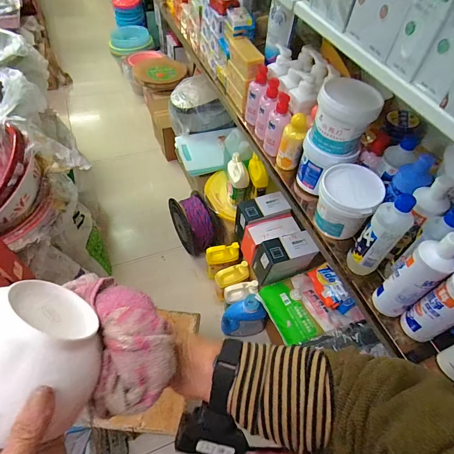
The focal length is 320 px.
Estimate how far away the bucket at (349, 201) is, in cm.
70.3
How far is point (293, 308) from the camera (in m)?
1.113
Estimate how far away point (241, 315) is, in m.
1.221
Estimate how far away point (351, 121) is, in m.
0.639
